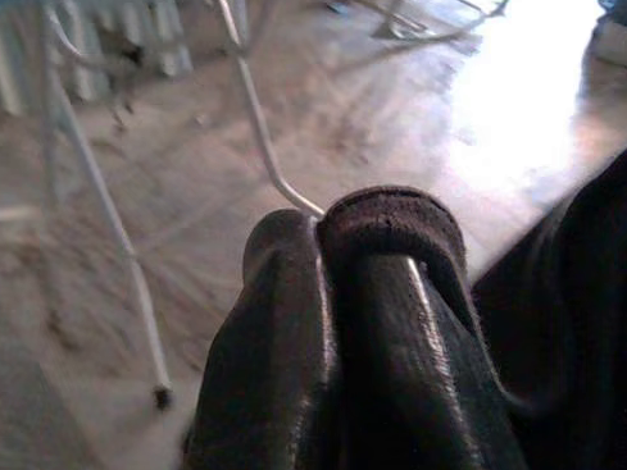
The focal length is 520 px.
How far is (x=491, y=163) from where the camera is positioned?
129.9 centimetres

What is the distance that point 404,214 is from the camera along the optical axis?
2.93 inches

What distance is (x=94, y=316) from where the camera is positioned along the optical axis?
90.9cm

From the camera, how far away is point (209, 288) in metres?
0.97

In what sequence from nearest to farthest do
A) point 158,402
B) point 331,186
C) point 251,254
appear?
1. point 251,254
2. point 158,402
3. point 331,186

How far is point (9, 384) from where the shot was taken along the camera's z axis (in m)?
0.83

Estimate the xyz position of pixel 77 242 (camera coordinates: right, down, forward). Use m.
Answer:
(-0.469, 0.015, 1.017)

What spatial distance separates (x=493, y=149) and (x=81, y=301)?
1027mm

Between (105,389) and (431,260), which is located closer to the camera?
(431,260)

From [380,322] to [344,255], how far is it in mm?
13

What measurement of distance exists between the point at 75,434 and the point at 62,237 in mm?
398

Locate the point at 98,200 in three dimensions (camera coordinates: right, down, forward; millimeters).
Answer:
(-329, -53, 780)

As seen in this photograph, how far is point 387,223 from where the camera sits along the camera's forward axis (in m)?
0.07

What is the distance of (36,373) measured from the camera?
84.2 centimetres

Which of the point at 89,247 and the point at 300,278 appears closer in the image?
the point at 300,278

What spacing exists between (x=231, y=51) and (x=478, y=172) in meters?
0.68

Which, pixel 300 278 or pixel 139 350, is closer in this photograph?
pixel 300 278

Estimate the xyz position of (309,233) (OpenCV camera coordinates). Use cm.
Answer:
(-0.1, 0.0, 7.9)

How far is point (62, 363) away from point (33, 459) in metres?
0.14

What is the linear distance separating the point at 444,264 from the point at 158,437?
835 millimetres

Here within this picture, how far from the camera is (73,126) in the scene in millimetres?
735

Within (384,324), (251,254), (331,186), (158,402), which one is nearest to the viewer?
(384,324)

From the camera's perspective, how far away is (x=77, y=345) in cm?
87.4
